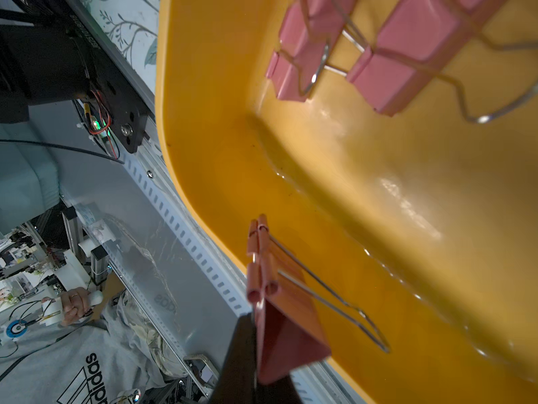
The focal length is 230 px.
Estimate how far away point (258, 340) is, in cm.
7.4
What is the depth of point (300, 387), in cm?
27.2
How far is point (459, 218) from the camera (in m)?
0.109
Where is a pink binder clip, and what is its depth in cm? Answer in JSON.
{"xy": [312, 23], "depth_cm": 9.4}
